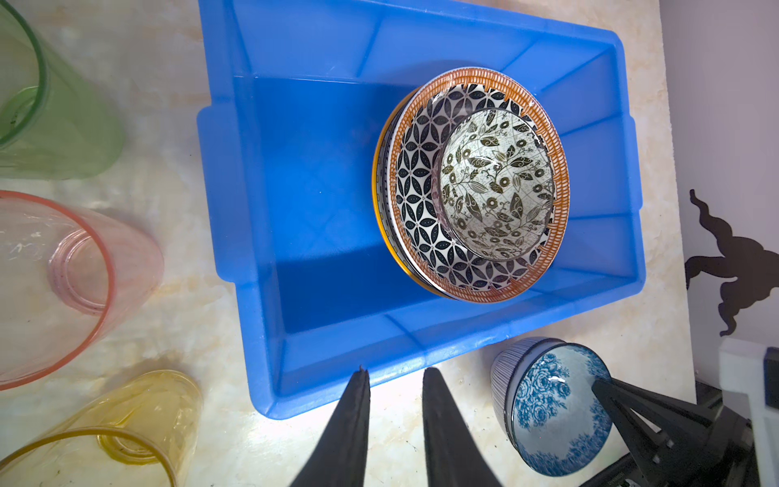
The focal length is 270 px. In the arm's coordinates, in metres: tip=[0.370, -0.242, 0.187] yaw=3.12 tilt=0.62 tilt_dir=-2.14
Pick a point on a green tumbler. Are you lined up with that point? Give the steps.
Green tumbler: pixel (82, 144)
Where the gripper would land, going straight down: (326, 303)
Error right in the picture ≈ -0.159 m
Error up in the picture ≈ 0.109 m
Picture right, in the arm's axes = (cos(yaw), sin(yaw)) = (cos(3.12), sin(3.12)) = (-1.000, 0.022)
Picture up, in the arm's axes = (-sin(yaw), cos(yaw)) = (-0.022, -1.000)
Move = error right * picture right + error up * picture up = -0.159 * (-1.000, 0.022) + 0.109 * (-0.022, -1.000) = (0.157, -0.112) m
Goal = tip + move = (0.370, -0.242) + (0.157, -0.112) = (0.527, -0.354) m
Length of the move = sqrt(0.157^2 + (-0.112)^2) = 0.193 m
Lined up (within 0.02 m)? 0.193 >= 0.02, so no
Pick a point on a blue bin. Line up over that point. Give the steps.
Blue bin: pixel (315, 66)
Where the gripper would land, going straight down: (326, 303)
Error right in the picture ≈ -0.015 m
Error up in the picture ≈ 0.193 m
Picture right, in the arm's axes = (cos(yaw), sin(yaw)) = (cos(3.12), sin(3.12)) = (-1.000, 0.022)
Picture up, in the arm's axes = (-sin(yaw), cos(yaw)) = (-0.022, -1.000)
Move = error right * picture right + error up * picture up = -0.015 * (-1.000, 0.022) + 0.193 * (-0.022, -1.000) = (0.011, -0.193) m
Goal = tip + move = (0.370, -0.242) + (0.011, -0.193) = (0.381, -0.435) m
Length of the move = sqrt(0.011^2 + (-0.193)^2) = 0.193 m
Lined up before the move (within 0.02 m)? 0.193 >= 0.02, so no
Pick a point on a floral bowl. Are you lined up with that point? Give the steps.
Floral bowl: pixel (556, 421)
Where the gripper would land, going straight down: (326, 303)
Error right in the picture ≈ 0.241 m
Error up in the picture ≈ -0.131 m
Picture right, in the arm's axes = (cos(yaw), sin(yaw)) = (cos(3.12), sin(3.12)) = (-1.000, 0.022)
Picture up, in the arm's axes = (-sin(yaw), cos(yaw)) = (-0.022, -1.000)
Move = error right * picture right + error up * picture up = 0.241 * (-1.000, 0.022) + (-0.131) * (-0.022, -1.000) = (-0.238, 0.136) m
Goal = tip + move = (0.370, -0.242) + (-0.238, 0.136) = (0.132, -0.106) m
Length of the move = sqrt((-0.238)^2 + 0.136^2) = 0.274 m
Lined up (within 0.02 m)? 0.274 >= 0.02, so no
